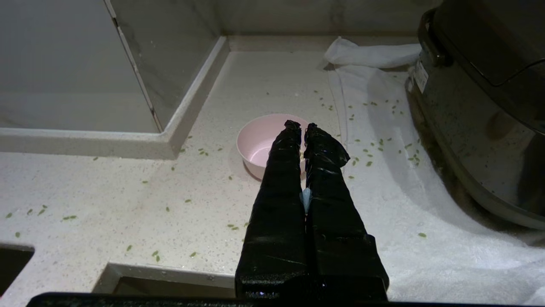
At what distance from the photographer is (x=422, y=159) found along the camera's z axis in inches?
14.76

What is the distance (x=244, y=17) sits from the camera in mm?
611

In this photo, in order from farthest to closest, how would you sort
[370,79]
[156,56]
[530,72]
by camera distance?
1. [370,79]
2. [156,56]
3. [530,72]

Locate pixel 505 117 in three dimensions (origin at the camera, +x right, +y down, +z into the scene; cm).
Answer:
(20.4, -3.5, 24.4)

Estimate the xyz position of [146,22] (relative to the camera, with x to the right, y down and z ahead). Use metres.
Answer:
(-0.141, -0.148, 0.300)

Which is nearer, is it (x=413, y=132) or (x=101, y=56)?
(x=101, y=56)

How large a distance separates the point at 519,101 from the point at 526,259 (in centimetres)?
15.7

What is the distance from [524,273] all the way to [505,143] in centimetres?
12.6

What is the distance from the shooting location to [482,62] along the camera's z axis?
26.9 centimetres

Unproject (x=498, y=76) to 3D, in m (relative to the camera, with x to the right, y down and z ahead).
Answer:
(0.203, -0.074, 0.250)

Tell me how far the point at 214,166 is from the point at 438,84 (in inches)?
11.86

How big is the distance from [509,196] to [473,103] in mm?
97

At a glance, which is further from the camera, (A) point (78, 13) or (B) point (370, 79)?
(B) point (370, 79)

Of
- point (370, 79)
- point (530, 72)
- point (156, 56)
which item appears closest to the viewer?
point (530, 72)

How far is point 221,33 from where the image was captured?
60.8cm

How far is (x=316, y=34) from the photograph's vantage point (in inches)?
24.35

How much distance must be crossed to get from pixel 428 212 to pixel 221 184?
24.8 centimetres

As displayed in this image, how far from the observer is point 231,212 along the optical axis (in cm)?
31.5

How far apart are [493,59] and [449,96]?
0.062 metres

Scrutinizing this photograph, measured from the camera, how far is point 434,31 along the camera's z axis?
352 mm

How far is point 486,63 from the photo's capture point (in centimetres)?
26.4

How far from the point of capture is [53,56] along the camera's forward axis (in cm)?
27.6

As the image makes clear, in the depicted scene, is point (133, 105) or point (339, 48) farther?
point (339, 48)
